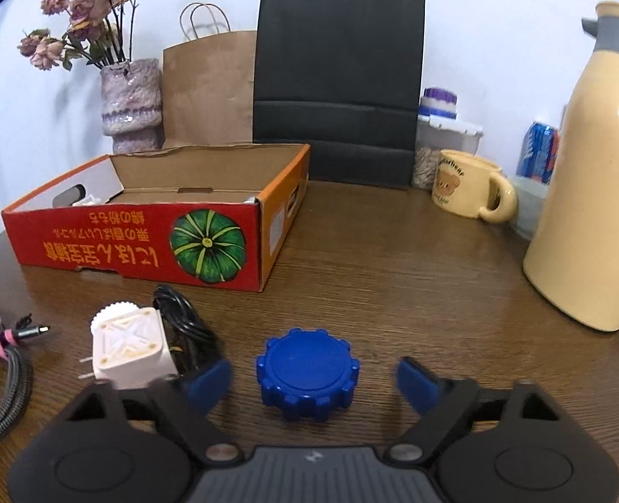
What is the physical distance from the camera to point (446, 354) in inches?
6.97

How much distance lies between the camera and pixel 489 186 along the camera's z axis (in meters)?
0.37

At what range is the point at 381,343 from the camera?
0.19m

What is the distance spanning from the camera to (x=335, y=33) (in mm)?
384

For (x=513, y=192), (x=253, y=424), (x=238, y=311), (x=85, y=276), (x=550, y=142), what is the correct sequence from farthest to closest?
(x=550, y=142), (x=513, y=192), (x=85, y=276), (x=238, y=311), (x=253, y=424)

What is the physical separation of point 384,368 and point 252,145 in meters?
0.33

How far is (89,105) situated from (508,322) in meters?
0.93

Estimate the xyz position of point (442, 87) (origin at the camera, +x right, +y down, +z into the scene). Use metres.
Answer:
(0.240, -0.311, 0.486)

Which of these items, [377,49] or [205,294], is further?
[377,49]

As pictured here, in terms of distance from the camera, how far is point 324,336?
6.49 inches

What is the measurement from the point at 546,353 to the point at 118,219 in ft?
1.10

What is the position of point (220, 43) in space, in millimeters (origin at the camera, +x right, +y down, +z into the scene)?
(-159, -379, 457)

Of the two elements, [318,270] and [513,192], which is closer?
[318,270]

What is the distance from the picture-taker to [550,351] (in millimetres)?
174

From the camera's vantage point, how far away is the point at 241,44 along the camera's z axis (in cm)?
45.7

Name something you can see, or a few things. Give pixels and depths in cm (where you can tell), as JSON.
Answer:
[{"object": "cream thermos", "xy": [599, 193]}, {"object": "yellow mug", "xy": [468, 187], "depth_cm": 37.5}, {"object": "braided cable", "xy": [3, 387]}, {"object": "white charger plug", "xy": [127, 347], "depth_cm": 13.1}, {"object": "blue ridged lid", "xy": [308, 372], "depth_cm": 14.4}]

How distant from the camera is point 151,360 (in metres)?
0.13

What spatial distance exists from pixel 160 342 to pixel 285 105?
1.363ft
